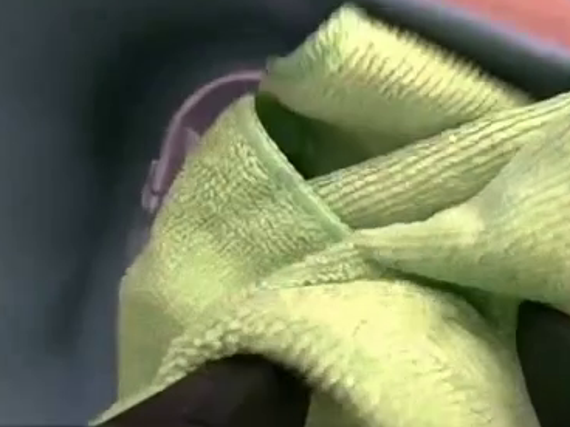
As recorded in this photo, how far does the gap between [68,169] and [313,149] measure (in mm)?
82

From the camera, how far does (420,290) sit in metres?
0.090

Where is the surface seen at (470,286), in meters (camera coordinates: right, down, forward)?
(0.035, 0.014, 0.091)

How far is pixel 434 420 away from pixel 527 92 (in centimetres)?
6.5

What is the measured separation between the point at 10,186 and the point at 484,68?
0.120 m

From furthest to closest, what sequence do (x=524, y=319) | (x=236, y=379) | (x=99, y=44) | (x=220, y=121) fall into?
1. (x=99, y=44)
2. (x=220, y=121)
3. (x=524, y=319)
4. (x=236, y=379)

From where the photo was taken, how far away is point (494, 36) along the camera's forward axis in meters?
0.089

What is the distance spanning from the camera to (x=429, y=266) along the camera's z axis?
8.7cm

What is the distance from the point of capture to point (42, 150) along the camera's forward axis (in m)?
0.148

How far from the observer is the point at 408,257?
89 mm

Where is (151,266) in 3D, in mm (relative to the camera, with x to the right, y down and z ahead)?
(-29, 12, 117)

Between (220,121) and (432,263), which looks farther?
(220,121)

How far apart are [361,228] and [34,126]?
0.307 ft

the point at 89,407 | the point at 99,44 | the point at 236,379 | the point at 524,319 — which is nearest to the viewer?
the point at 236,379

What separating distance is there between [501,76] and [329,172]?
0.042m

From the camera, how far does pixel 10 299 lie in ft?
0.515

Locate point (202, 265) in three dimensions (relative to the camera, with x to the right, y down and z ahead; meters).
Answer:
(-0.017, 0.011, 0.111)

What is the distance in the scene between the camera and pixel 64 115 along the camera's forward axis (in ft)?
0.493

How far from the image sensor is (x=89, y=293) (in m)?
0.186

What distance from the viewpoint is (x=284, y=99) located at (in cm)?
10.5

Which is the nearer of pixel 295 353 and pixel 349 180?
pixel 295 353

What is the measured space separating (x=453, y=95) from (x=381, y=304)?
42 mm

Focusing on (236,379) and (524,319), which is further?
(524,319)
